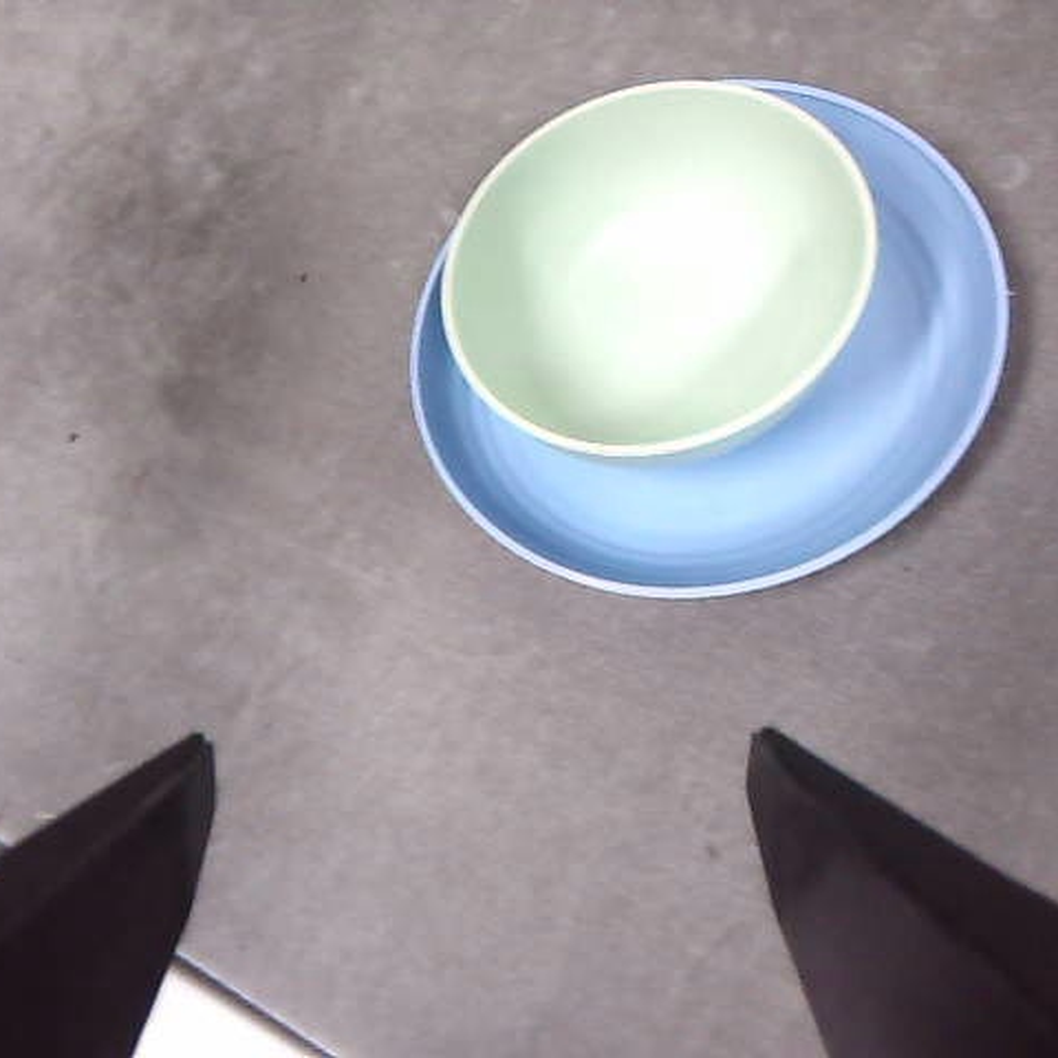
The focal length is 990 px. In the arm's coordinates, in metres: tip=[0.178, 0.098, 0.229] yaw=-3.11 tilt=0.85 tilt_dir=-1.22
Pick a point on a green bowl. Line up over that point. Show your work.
Green bowl: pixel (662, 263)
Going straight down, the gripper lands at: (706, 890)
Error right in the image ~ 0.004 m
Error up in the image ~ 0.226 m
Image right, in the arm's axes = (cos(yaw), sin(yaw)) = (cos(-3.11), sin(-3.11)) = (-1.000, -0.032)
Image up, in the arm's axes = (-sin(yaw), cos(yaw)) = (0.032, -1.000)
Move = error right * image right + error up * image up = 0.004 * (-1.000, -0.032) + 0.226 * (0.032, -1.000) = (0.003, -0.226) m
Target = tip + move = (0.178, 0.098) + (0.003, -0.226) = (0.181, -0.128) m
Length of the move = sqrt(0.003**2 + (-0.226)**2) = 0.226 m
Already lined up (within 0.02 m)? 0.226 >= 0.02, so no
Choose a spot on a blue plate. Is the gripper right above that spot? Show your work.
Blue plate: pixel (754, 516)
Going straight down, the gripper lands at: (706, 890)
Error right in the image ~ 0.028 m
Error up in the image ~ 0.118 m
Image right, in the arm's axes = (cos(yaw), sin(yaw)) = (cos(-3.11), sin(-3.11)) = (-1.000, -0.032)
Image up, in the arm's axes = (-sin(yaw), cos(yaw)) = (0.032, -1.000)
Move = error right * image right + error up * image up = 0.028 * (-1.000, -0.032) + 0.118 * (0.032, -1.000) = (-0.024, -0.119) m
Target = tip + move = (0.178, 0.098) + (-0.024, -0.119) = (0.154, -0.021) m
Length of the move = sqrt((-0.024)**2 + (-0.119)**2) = 0.121 m
Lined up (within 0.02 m)? 0.121 >= 0.02, so no
